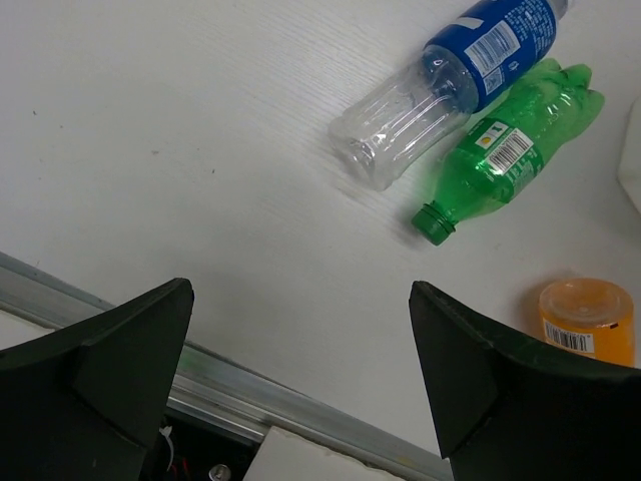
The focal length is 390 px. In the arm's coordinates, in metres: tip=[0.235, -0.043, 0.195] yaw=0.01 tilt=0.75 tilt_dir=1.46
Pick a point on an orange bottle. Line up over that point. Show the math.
Orange bottle: pixel (586, 313)
Where the gripper would land: (284, 232)
Gap right in the image ≈ 0.232 m
Gap up in the image ≈ -0.057 m
Image right, in the arm's axes = (cos(yaw), sin(yaw)) = (cos(0.01), sin(0.01)) = (1.000, 0.010)
Image up, in the arm's axes = (-sin(yaw), cos(yaw)) = (-0.010, 1.000)
Move = gap right * image right + gap up * image up = 0.232 * (1.000, 0.010) + (-0.057) * (-0.010, 1.000) = (0.233, -0.055) m
Goal = tip + move = (0.235, -0.043) + (0.233, -0.055) = (0.468, -0.098) m
Distance to move = sqrt(0.233^2 + (-0.055)^2) = 0.239 m
Lined up already (within 0.02 m)? 0.239 >= 0.02, so no
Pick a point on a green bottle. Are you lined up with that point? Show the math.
Green bottle: pixel (551, 107)
Where the gripper would land: (284, 232)
Gap right in the image ≈ 0.188 m
Gap up in the image ≈ 0.095 m
Image right, in the arm's axes = (cos(yaw), sin(yaw)) = (cos(0.01), sin(0.01)) = (1.000, 0.010)
Image up, in the arm's axes = (-sin(yaw), cos(yaw)) = (-0.010, 1.000)
Move = gap right * image right + gap up * image up = 0.188 * (1.000, 0.010) + 0.095 * (-0.010, 1.000) = (0.187, 0.097) m
Goal = tip + move = (0.235, -0.043) + (0.187, 0.097) = (0.422, 0.054) m
Distance to move = sqrt(0.187^2 + 0.097^2) = 0.211 m
Lined up (within 0.02 m)? 0.211 >= 0.02, so no
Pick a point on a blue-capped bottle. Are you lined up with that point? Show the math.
Blue-capped bottle: pixel (475, 59)
Where the gripper would land: (284, 232)
Gap right in the image ≈ 0.124 m
Gap up in the image ≈ 0.122 m
Image right, in the arm's axes = (cos(yaw), sin(yaw)) = (cos(0.01), sin(0.01)) = (1.000, 0.010)
Image up, in the arm's axes = (-sin(yaw), cos(yaw)) = (-0.010, 1.000)
Move = gap right * image right + gap up * image up = 0.124 * (1.000, 0.010) + 0.122 * (-0.010, 1.000) = (0.123, 0.123) m
Goal = tip + move = (0.235, -0.043) + (0.123, 0.123) = (0.358, 0.080) m
Distance to move = sqrt(0.123^2 + 0.123^2) = 0.174 m
Lined up (within 0.02 m)? 0.174 >= 0.02, so no
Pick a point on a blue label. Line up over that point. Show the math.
Blue label: pixel (499, 37)
Where the gripper would land: (284, 232)
Gap right in the image ≈ 0.140 m
Gap up in the image ≈ 0.137 m
Image right, in the arm's axes = (cos(yaw), sin(yaw)) = (cos(0.01), sin(0.01)) = (1.000, 0.010)
Image up, in the arm's axes = (-sin(yaw), cos(yaw)) = (-0.010, 1.000)
Move = gap right * image right + gap up * image up = 0.140 * (1.000, 0.010) + 0.137 * (-0.010, 1.000) = (0.139, 0.138) m
Goal = tip + move = (0.235, -0.043) + (0.139, 0.138) = (0.374, 0.095) m
Distance to move = sqrt(0.139^2 + 0.138^2) = 0.196 m
Lined up already (within 0.02 m)? 0.196 >= 0.02, so no
